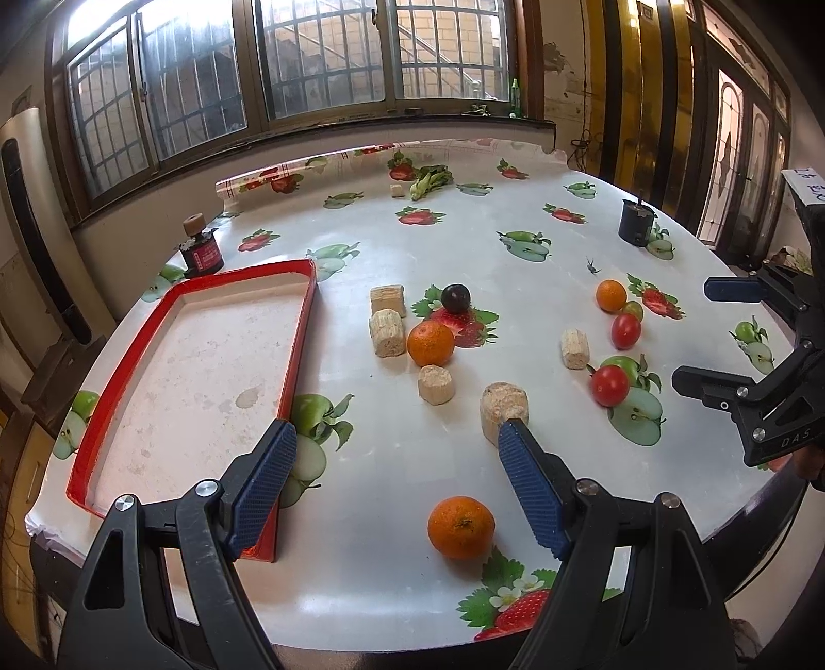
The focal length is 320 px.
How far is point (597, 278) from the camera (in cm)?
32.5
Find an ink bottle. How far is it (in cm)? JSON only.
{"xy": [201, 248], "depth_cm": 37.8}
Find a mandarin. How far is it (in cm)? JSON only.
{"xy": [461, 526], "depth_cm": 13.2}
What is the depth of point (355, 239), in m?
0.428
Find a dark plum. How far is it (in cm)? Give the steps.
Pixel: (456, 298)
Endpoints: (455, 284), (455, 315)
Size in the image = 315 - 284 = 31 px
Actual size ≈ 2.9 cm
Depth = focal length · actual size / size in the image = 320 · 2.9 / 31 = 29.9 cm
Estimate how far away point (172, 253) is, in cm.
138.9
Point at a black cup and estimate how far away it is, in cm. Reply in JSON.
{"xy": [636, 221], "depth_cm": 36.6}
